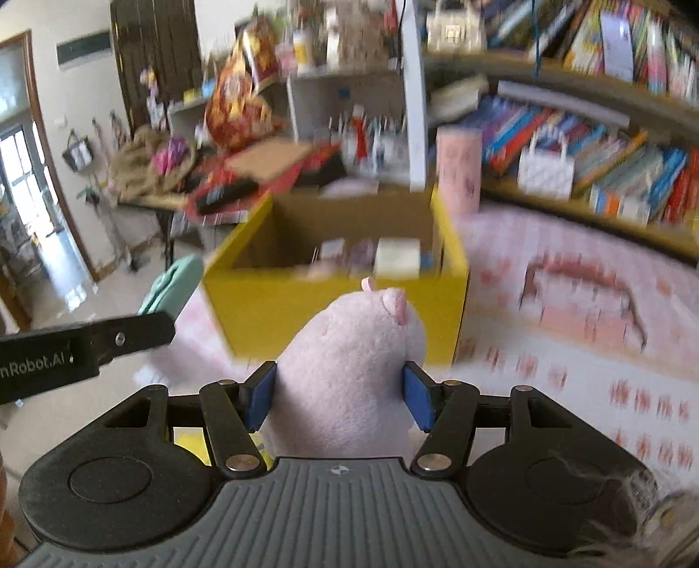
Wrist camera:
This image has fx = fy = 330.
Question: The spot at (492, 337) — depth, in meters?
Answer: About 0.345 meters

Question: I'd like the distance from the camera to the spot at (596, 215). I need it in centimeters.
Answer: About 51.2 centimeters

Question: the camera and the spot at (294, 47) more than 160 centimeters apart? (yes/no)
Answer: No

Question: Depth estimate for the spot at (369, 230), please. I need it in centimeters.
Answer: About 46.8 centimeters

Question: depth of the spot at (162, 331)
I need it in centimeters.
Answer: About 14.6 centimeters

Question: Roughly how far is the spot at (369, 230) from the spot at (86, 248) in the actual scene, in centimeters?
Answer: About 251.3 centimeters

